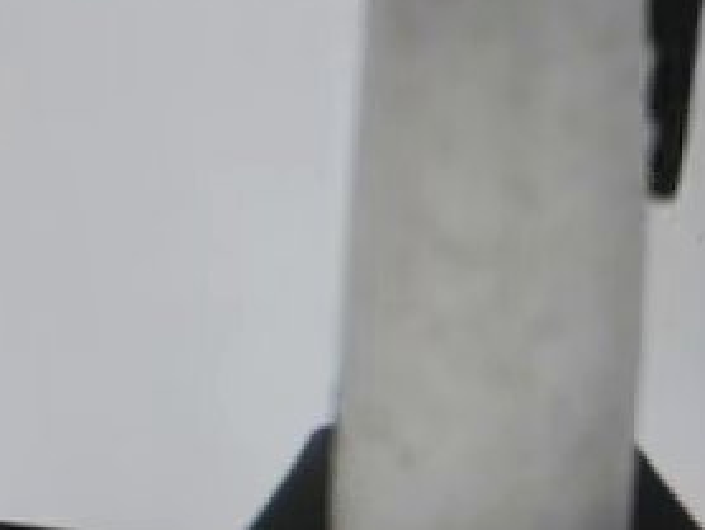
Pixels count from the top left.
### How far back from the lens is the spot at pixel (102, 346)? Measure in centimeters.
The depth of the spot at pixel (102, 346) is 26.2 centimeters.

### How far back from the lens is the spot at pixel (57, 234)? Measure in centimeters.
The depth of the spot at pixel (57, 234) is 25.0 centimeters.

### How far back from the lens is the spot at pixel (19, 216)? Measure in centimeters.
The depth of the spot at pixel (19, 216) is 25.0 centimeters.

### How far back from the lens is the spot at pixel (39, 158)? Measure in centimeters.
The depth of the spot at pixel (39, 158) is 24.1 centimeters.

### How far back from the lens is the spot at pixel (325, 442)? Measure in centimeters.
The depth of the spot at pixel (325, 442) is 11.1 centimeters.

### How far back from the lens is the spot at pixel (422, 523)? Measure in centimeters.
The depth of the spot at pixel (422, 523) is 8.2 centimeters.

